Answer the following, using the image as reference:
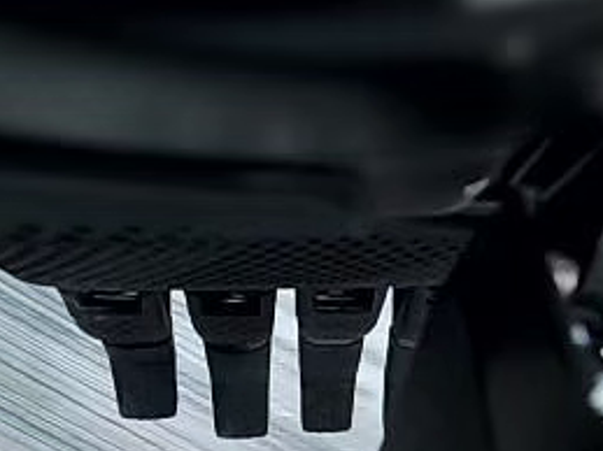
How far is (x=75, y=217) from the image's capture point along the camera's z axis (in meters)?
0.07

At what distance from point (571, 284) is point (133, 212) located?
0.139 ft

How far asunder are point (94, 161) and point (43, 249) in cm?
2.3

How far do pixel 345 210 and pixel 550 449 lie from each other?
3.0 cm

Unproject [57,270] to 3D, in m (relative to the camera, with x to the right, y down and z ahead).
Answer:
(-0.030, 0.006, 0.088)

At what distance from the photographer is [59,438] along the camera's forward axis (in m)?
0.57

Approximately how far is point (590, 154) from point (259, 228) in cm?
3.3

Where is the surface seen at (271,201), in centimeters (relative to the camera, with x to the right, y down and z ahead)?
(-0.3, -0.2, 6.9)

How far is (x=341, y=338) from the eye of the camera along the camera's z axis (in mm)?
139

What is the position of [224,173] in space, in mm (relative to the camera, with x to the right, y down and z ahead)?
(-7, -4, 64)

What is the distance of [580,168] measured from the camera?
0.222 ft

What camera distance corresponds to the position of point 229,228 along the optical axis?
0.252 ft

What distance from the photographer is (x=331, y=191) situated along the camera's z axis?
0.223 feet

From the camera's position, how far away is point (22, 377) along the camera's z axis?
580 millimetres

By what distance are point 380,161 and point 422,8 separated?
0.01 m

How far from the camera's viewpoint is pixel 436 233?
0.08 metres

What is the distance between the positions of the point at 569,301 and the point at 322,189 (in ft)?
0.08

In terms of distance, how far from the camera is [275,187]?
6.7 centimetres
